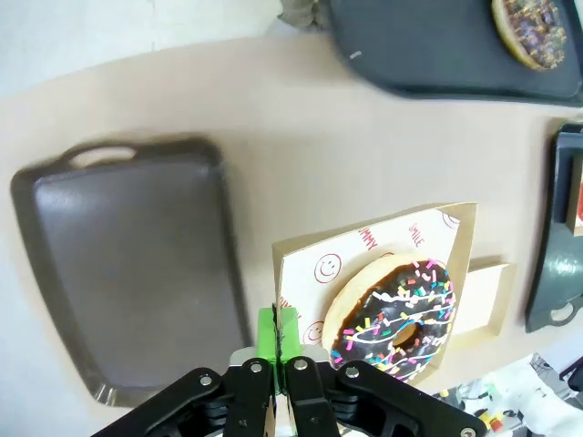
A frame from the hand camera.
Report the depth value at pixel (535, 394).
(A) 13.7 inches
(B) 42.0 inches
(C) 24.0 inches
C
How far away from the viewer does pixel (128, 176) sit?
(A) 24.4 inches
(B) 13.7 inches
B
For pixel (47, 390) and pixel (298, 408), which is farther from the camera?
(A) pixel (47, 390)
(B) pixel (298, 408)
A
